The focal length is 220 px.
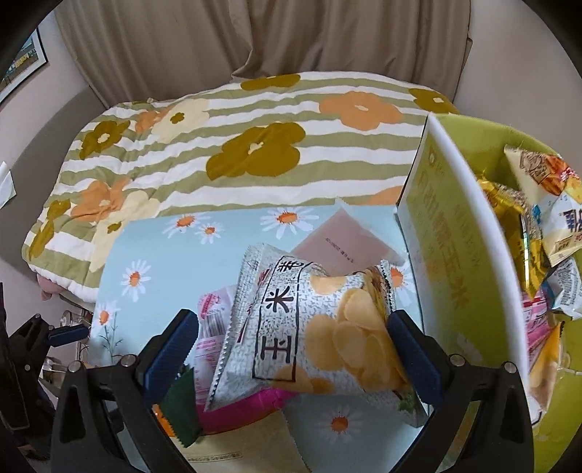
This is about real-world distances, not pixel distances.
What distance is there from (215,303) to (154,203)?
0.533 metres

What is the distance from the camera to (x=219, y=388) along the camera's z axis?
9.6 cm

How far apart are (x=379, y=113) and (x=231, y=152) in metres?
0.515

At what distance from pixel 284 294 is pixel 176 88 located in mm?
1497

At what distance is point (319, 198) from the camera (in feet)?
1.542

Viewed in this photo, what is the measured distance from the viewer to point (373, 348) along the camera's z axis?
0.085m

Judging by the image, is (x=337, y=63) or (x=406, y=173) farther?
(x=337, y=63)

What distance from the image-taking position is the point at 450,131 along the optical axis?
0.119 metres

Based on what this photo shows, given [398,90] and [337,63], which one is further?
[337,63]

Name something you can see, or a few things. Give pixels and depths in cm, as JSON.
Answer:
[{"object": "striped floral quilt", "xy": [226, 138], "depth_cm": 63.1}, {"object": "yellow-green box", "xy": [433, 218], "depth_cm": 14.0}, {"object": "white chip bag", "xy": [306, 335], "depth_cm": 9.4}]

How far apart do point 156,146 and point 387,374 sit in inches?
36.83

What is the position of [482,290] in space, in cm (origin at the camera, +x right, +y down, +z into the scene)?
(9.9, 2.1, 8.3)

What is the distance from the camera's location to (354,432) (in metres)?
0.136

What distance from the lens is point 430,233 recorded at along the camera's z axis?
0.148 metres

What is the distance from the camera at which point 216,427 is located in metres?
0.103

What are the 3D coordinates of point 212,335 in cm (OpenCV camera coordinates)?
(-5.4, 5.8, 13.6)

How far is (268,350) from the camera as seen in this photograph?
0.095m

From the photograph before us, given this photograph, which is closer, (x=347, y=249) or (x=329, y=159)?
(x=347, y=249)
